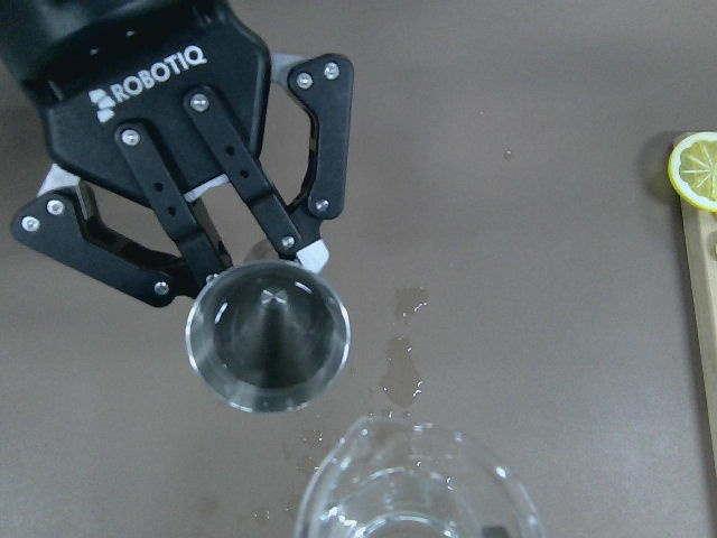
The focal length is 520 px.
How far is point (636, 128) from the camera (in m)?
0.396
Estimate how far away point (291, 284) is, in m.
0.162
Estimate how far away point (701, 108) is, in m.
0.402
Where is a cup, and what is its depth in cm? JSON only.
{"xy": [399, 479], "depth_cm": 35.8}
